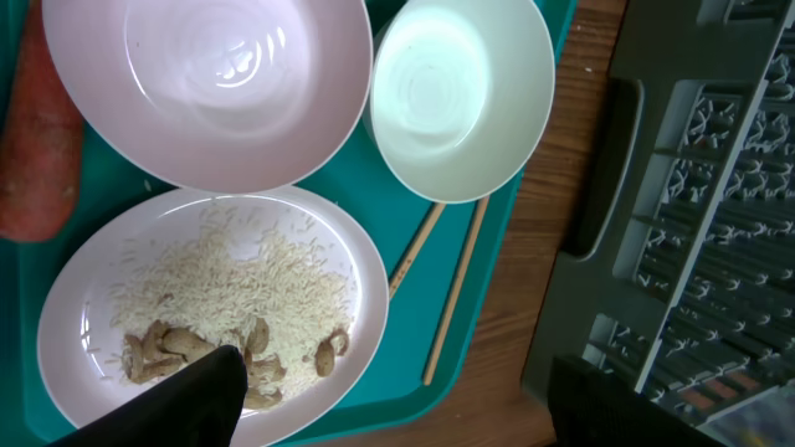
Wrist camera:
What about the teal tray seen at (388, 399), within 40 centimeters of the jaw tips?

yes

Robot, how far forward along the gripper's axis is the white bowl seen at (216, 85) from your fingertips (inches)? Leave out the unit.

5.5

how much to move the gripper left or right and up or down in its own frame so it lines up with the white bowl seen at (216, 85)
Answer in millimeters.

left 91, up 46

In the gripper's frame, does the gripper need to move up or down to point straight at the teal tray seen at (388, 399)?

down

